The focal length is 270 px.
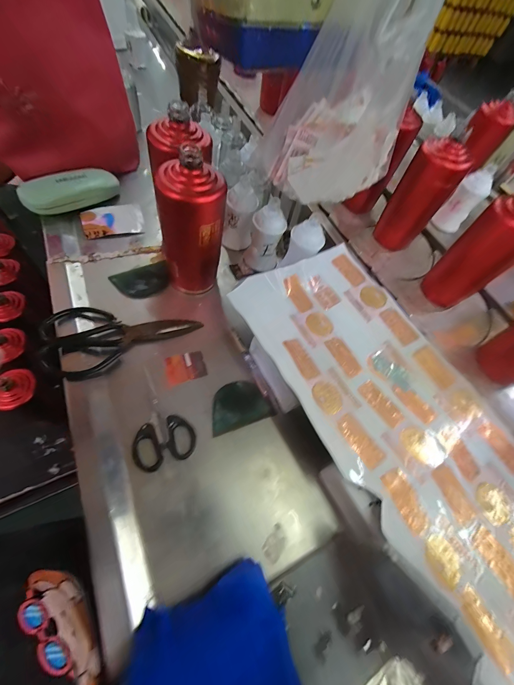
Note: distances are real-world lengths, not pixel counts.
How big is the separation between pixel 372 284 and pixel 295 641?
17.07 inches

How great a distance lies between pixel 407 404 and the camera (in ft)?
1.139

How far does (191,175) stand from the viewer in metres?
0.308

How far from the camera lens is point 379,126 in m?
0.307

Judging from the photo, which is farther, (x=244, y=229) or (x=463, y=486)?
(x=244, y=229)

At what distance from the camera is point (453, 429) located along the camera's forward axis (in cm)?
33.7

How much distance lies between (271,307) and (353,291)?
0.459 feet

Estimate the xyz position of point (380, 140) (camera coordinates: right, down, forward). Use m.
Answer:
(0.149, -0.244, 0.330)

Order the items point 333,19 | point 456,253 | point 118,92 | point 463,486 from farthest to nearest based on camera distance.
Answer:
point 118,92 → point 456,253 → point 463,486 → point 333,19

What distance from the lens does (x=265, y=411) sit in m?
0.361

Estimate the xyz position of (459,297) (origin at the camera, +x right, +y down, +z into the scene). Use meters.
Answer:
(0.342, -0.076, 0.461)

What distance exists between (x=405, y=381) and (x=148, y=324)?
36.3 cm

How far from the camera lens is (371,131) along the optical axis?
30.7 cm

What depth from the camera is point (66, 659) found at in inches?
7.70

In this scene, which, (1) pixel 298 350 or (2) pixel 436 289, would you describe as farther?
(2) pixel 436 289

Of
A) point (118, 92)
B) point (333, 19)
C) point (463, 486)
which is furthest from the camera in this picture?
point (118, 92)

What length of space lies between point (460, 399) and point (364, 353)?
13.1 cm

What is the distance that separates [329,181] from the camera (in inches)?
14.22

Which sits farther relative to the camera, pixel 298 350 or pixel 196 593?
pixel 298 350

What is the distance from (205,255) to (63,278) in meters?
0.219

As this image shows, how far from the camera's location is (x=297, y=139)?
0.317 meters

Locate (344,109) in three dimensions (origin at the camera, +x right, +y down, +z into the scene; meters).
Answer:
(0.098, -0.262, 0.307)

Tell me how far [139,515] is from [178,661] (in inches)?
4.62
